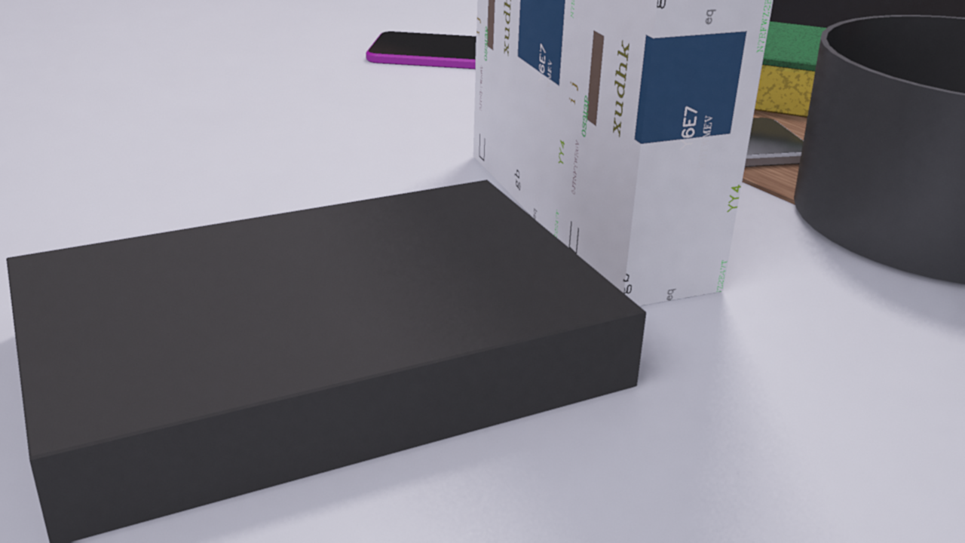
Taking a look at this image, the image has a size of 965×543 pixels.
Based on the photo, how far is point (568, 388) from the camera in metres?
0.385

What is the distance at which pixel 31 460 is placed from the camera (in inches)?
11.67

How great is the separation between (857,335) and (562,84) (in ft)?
0.605

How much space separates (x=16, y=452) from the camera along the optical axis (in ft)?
1.164

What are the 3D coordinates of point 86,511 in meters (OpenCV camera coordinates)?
(-0.128, 0.077, 0.313)

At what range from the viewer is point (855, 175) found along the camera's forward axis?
500 mm

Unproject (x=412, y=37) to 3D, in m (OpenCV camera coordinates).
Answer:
(-0.061, -0.204, 0.844)

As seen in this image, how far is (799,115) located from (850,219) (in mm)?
215

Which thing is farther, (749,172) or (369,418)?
(749,172)

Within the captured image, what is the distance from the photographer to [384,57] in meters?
0.795

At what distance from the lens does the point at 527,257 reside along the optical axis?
1.386 feet

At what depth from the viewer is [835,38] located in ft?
1.836

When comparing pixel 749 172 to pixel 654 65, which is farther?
pixel 749 172

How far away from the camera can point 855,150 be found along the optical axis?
0.496m

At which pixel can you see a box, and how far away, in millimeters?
[298, 348], 354 millimeters

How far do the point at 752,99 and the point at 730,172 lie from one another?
35mm

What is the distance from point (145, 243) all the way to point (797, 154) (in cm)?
40.4

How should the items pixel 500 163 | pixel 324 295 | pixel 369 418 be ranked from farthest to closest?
pixel 500 163
pixel 324 295
pixel 369 418
